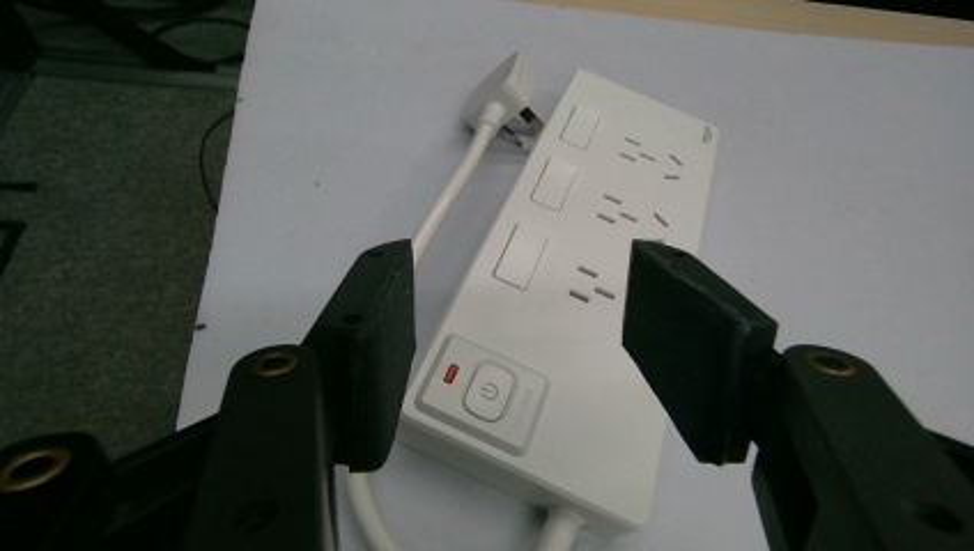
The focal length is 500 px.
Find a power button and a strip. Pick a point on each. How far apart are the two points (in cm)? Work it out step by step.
Power button: at (488, 391), depth ≈ 16.0 cm
Strip: at (609, 216), depth ≈ 21.5 cm
Gap across the image ≈ 8.2 cm
Depth gap = 21.5 − 16.0 = 5.5 cm
Straight-line distance = √(gap across the image² + depth gap²) = √(8.2² + 5.5²) = 9.9 cm
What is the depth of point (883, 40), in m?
0.428
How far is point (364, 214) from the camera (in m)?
0.221
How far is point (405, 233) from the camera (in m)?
0.220
